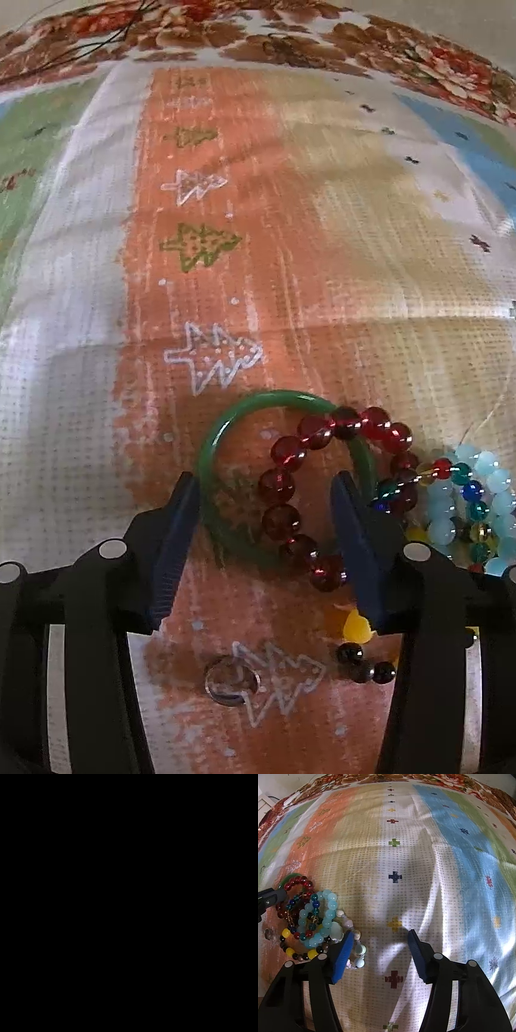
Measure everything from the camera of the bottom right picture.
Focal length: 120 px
Input: Work out how far the striped cloth at 422,872 is from the surface at 358,835. No need to be exact.
Output: Approximately 12 cm.
Input: The surface at 423,943 is it farther from camera than the striped cloth at 422,872? (Y/N)
Output: N.
Input: how far away is the surface at 404,872 from the camera in this shot
No need to be exact.
Output: Approximately 14 cm.
Input: Check: the surface at 411,964 nearer than 20 cm to camera? (Y/N)
Output: Y.
Input: Relative to the surface at 431,921, how far back does the surface at 358,835 sit? No need to be exact.
Output: Approximately 6 cm.
Input: Tell me how far into the scene the surface at 399,873 sits, measured from the camera. No need to be exact.
Output: Approximately 14 cm.
